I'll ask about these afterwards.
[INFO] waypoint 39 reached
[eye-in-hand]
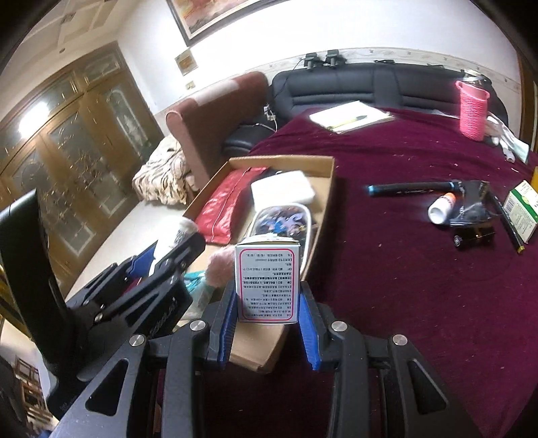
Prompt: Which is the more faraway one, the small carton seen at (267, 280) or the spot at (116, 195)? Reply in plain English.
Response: Farther: the spot at (116, 195)

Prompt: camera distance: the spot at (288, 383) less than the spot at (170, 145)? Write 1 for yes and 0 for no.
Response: 1

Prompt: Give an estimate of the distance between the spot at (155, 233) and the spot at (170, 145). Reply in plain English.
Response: That's roughly 1196 millimetres.

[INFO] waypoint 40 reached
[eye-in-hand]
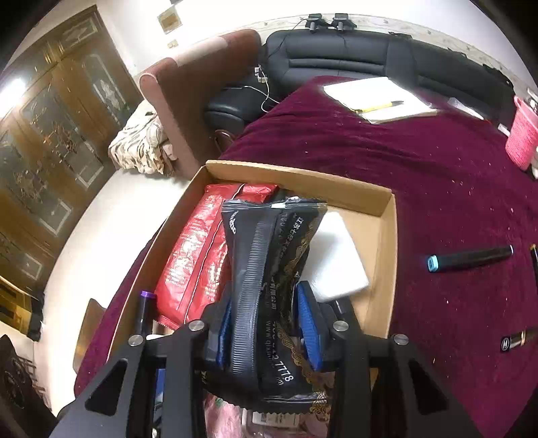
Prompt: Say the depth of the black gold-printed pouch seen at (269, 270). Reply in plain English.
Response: 97 millimetres, roughly.

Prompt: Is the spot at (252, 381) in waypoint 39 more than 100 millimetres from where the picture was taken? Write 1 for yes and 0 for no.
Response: 1

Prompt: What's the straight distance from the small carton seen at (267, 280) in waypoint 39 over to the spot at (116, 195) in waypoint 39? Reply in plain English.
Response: approx 3110 millimetres

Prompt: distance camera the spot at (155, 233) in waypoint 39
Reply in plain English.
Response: Maybe 1862 millimetres.

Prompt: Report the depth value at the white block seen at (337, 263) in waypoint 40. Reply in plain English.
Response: Its depth is about 142 millimetres.

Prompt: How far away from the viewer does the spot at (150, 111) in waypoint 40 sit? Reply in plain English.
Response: Looks like 1741 millimetres.

